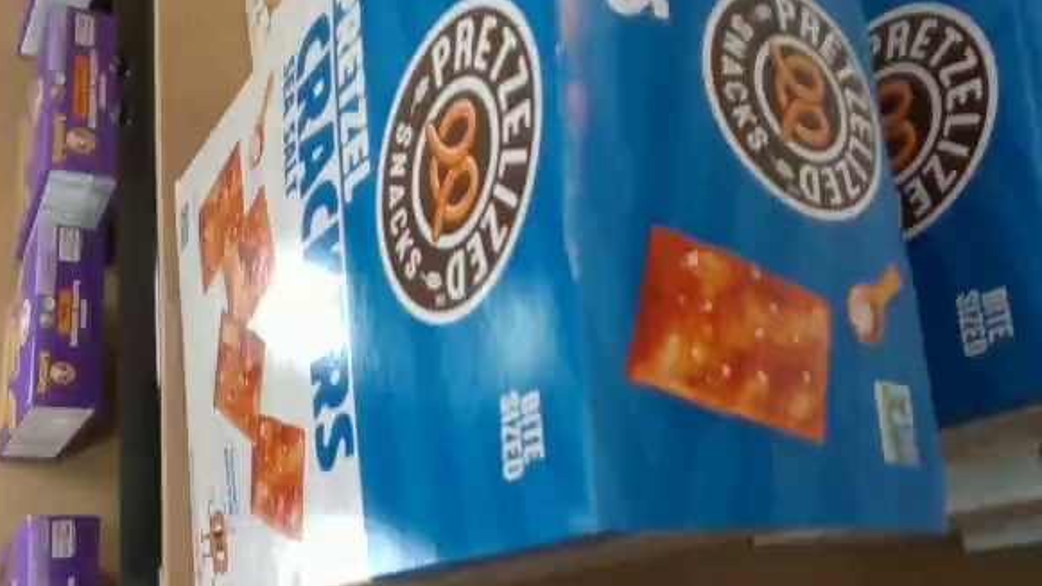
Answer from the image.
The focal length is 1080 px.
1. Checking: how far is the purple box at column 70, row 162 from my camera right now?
Approx. 80.1 cm.
